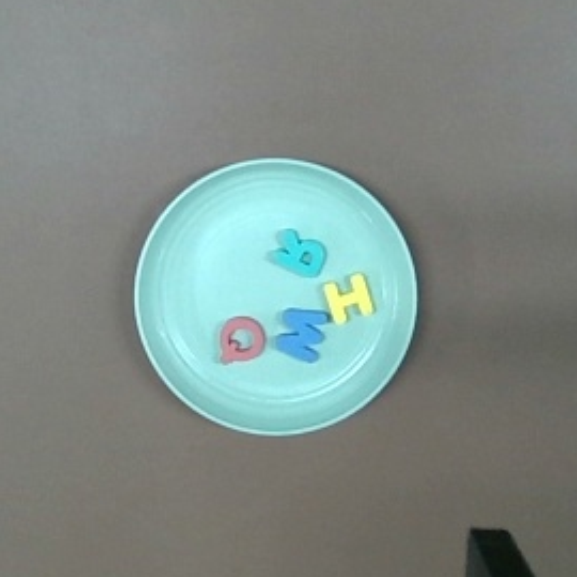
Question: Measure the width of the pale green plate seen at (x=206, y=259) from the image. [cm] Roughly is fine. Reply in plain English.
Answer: Close to 20cm.

